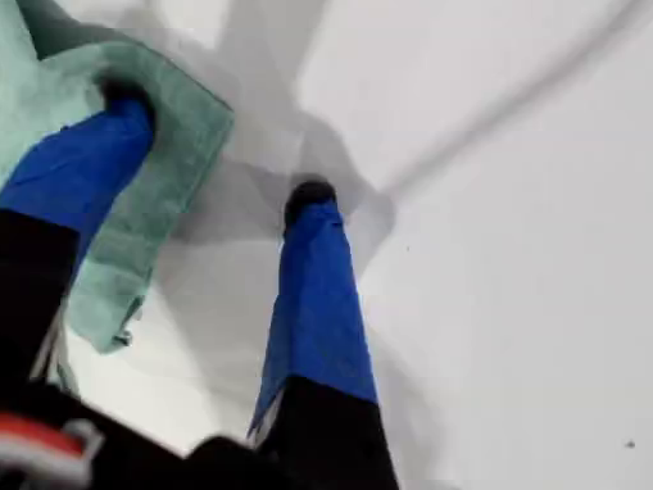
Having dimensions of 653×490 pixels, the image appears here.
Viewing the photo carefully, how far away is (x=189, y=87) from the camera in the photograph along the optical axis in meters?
0.172

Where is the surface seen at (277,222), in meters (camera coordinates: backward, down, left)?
(-0.193, -0.007, 0.015)

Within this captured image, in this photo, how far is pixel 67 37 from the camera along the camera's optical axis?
0.179 meters

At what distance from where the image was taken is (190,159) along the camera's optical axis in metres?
0.183

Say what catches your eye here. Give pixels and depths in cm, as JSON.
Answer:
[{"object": "sleeve", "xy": [162, 164], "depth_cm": 18.5}]

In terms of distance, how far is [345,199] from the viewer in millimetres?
182

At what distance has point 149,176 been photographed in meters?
0.187

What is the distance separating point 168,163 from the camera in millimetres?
185

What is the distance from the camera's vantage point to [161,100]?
0.573ft

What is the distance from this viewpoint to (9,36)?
174mm
